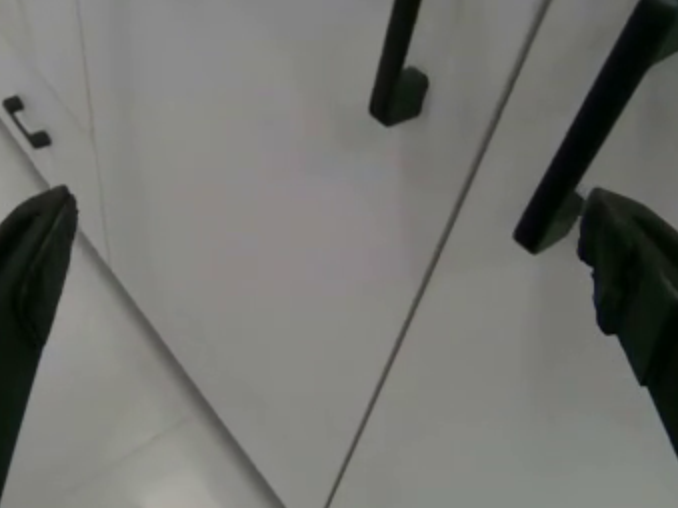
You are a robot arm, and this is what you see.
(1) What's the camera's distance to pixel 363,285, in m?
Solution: 0.359 m
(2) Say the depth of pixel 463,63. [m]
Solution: 0.245 m
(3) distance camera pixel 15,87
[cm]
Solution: 79.5 cm
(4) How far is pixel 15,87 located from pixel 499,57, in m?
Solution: 0.749 m
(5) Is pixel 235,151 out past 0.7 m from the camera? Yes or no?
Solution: No
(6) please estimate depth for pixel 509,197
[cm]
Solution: 25.4 cm
